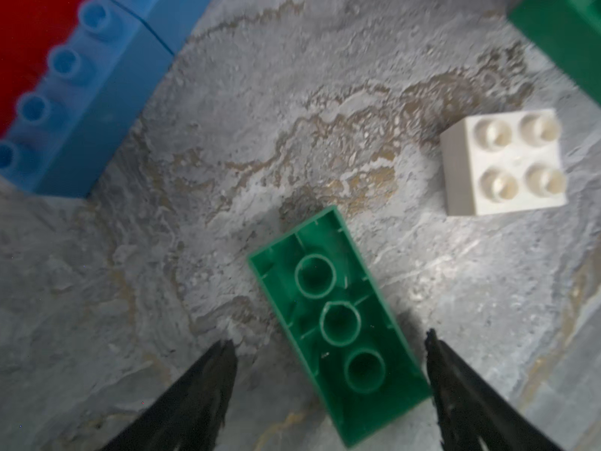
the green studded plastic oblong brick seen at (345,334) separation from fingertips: 1.5 cm
